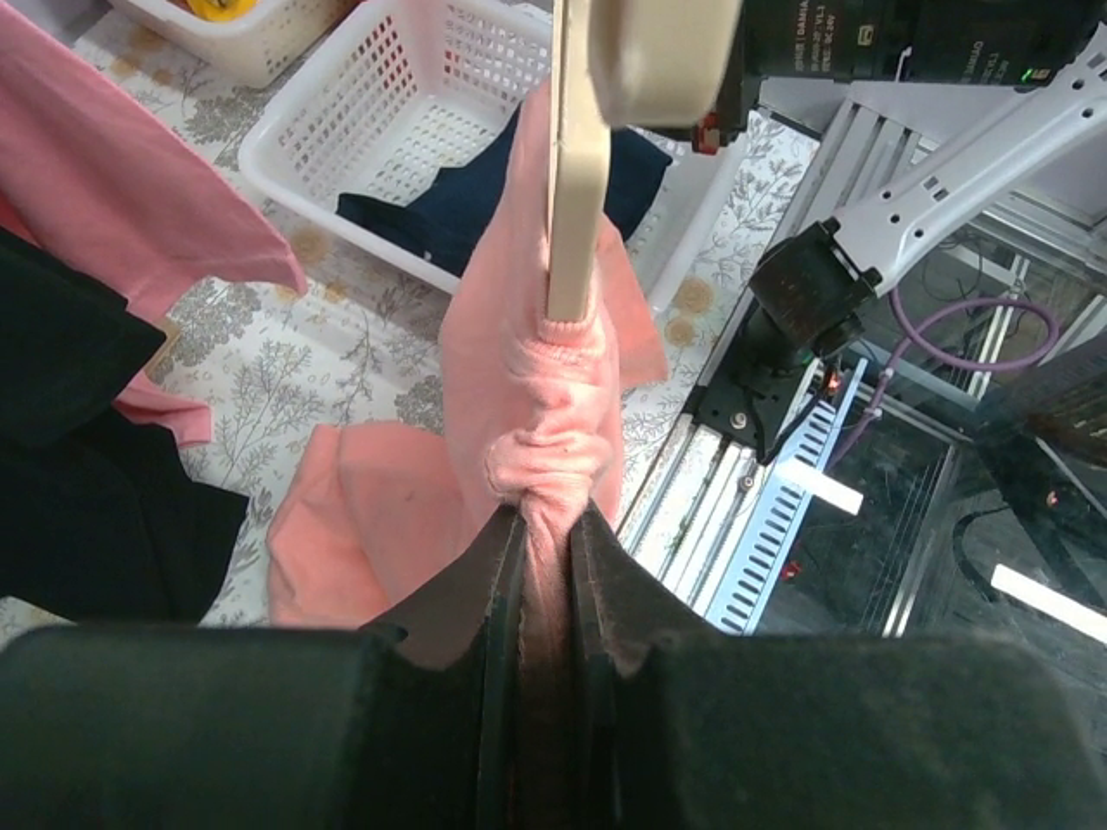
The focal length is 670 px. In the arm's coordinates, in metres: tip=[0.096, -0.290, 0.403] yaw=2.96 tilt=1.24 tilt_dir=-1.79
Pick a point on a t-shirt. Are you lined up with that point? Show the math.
T-shirt: at (538, 400)
Where the gripper would land if it went straight down: (540, 508)
Error right in the picture ≈ -0.003 m
Error up in the picture ≈ 0.015 m
Picture right, in the arm's axes = (cos(yaw), sin(yaw)) = (cos(2.96), sin(2.96)) = (-0.984, 0.181)
Picture up, in the arm's axes = (-sin(yaw), cos(yaw)) = (-0.181, -0.984)
Move = error right × picture right + error up × picture up = -0.003 × (-0.984, 0.181) + 0.015 × (-0.181, -0.984) = (0.000, -0.015) m
New position = tip + move = (0.096, -0.290) + (0.000, -0.015) = (0.096, -0.305) m
Distance to move = √(0.000² + (-0.015)²) = 0.015 m
Lined up (within 0.02 m)? 0.015 < 0.02, so yes
